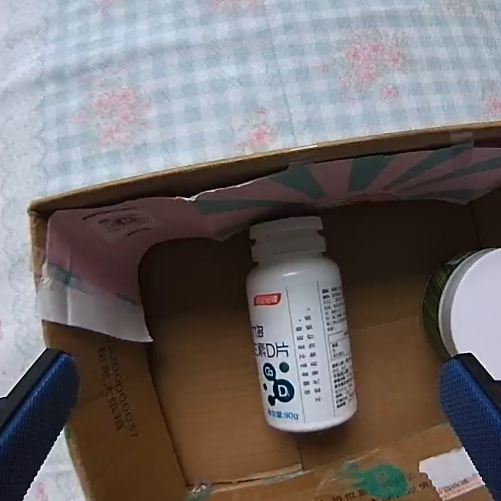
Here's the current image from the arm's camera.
Can you tell how far the brown cardboard box at pixel [196, 493] is from the camera? 21.6 cm
Can you tell how far the white pill bottle at pixel [297, 304] is from the camera? 19.9 cm
What width must the gripper clear to close on the white pill bottle at pixel [297, 304]? 4.6 cm
